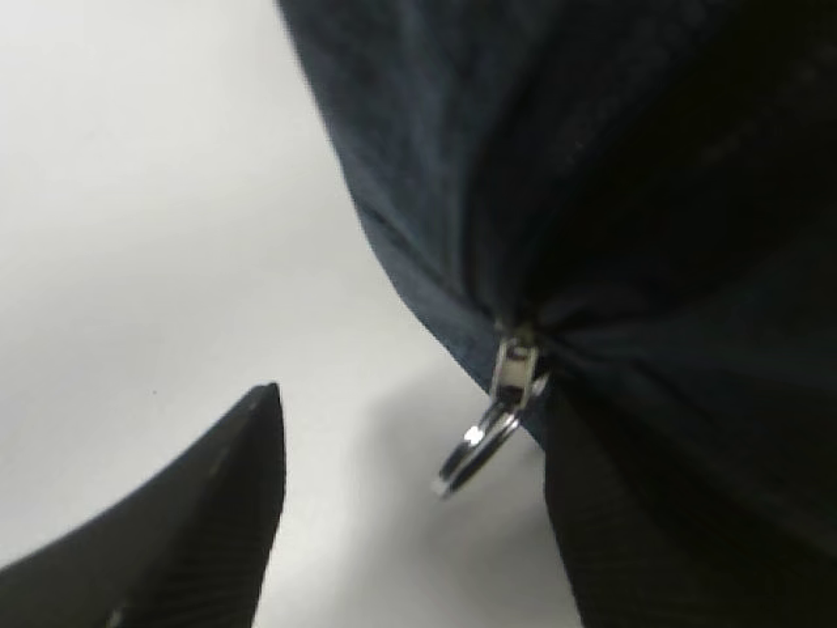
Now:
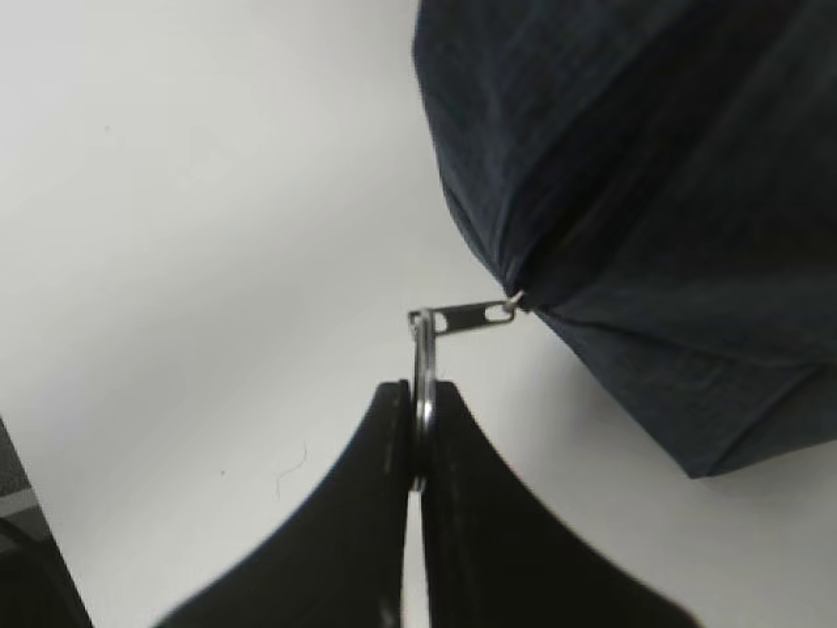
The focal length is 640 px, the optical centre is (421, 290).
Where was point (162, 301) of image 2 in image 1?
[6, 312]
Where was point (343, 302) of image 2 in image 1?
[240, 335]
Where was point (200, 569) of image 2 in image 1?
out of view
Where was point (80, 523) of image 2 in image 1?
out of view
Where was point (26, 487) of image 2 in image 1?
out of view
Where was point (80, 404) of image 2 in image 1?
out of view
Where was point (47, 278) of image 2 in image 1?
out of view
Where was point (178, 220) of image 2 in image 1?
[46, 210]
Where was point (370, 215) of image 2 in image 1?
[291, 228]
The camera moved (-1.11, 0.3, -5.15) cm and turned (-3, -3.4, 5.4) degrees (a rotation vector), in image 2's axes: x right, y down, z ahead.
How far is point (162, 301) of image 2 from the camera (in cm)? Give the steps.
Match in image 1: (6, 312)
Lens distortion: small
With the camera's turn undone = (6, 312) rotated by (3, 3.4, -5.4) degrees = (61, 314)
Shift in x = 61 − 162 = -101 px
Pixels from centre = 61 − 421 = -360 px
Depth = (focal length × move right − pixels from centre × move ahead) ÷ shift = (640 × (-1.11) − (-360) × (-5.15)) ÷ (-101) = (-710.4 − 1854) ÷ (-101) = -2564.4 ÷ (-101) = 25.4 cm
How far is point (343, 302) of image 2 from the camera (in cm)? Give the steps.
Match in image 1: (240, 335)
Lens distortion: small
With the camera's turn undone = (240, 335) rotated by (3, 3.4, -5.4) degrees = (284, 316)
Shift in x = 284 − 343 = -59 px
Pixels from centre = 284 − 421 = -137 px
Depth = (focal length × move right − pixels from centre × move ahead) ÷ shift = (640 × (-1.11) − (-137) × (-5.15)) ÷ (-59) = (-710.4 − 705.55) ÷ (-59) = -1415.95 ÷ (-59) = 24.0 cm
